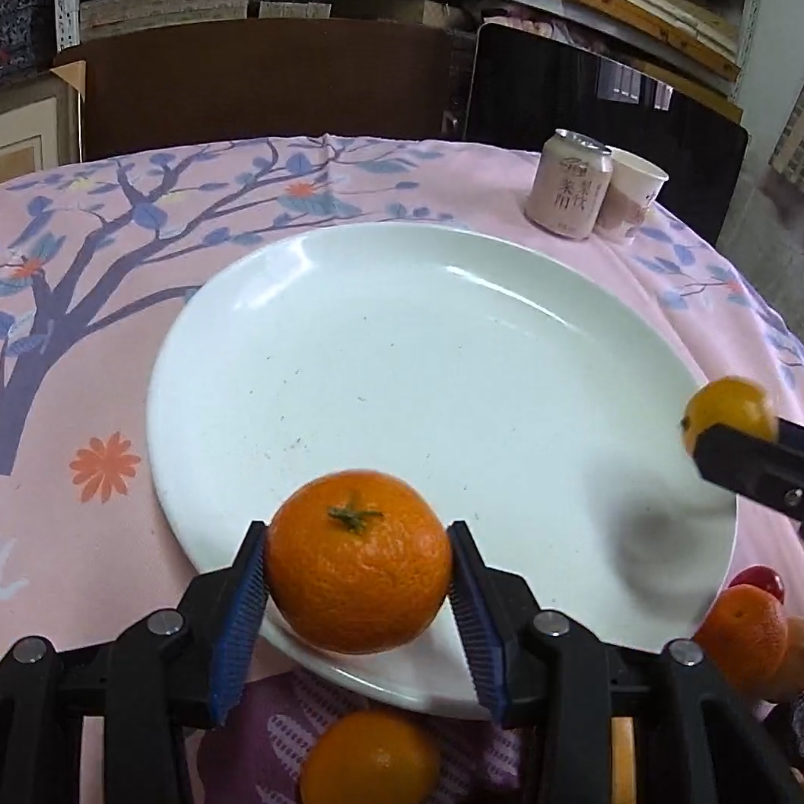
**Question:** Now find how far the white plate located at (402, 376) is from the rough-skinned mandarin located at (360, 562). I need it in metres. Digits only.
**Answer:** 0.135

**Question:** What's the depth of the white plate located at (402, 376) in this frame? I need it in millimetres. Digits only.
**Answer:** 216

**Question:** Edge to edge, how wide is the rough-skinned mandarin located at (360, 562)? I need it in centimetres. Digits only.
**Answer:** 4.2

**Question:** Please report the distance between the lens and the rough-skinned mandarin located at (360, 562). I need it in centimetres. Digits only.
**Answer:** 9.2

